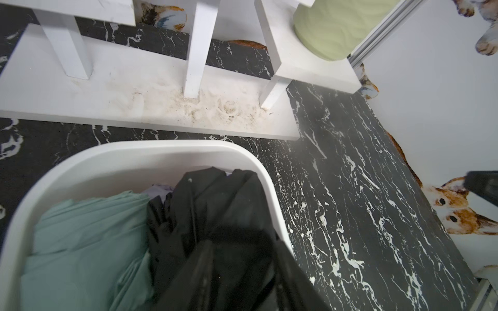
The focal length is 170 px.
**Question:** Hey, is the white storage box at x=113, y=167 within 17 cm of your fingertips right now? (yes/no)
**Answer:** Yes.

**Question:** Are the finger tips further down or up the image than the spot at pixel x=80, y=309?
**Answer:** Up.

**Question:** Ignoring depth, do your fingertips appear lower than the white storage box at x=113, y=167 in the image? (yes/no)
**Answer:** Yes.

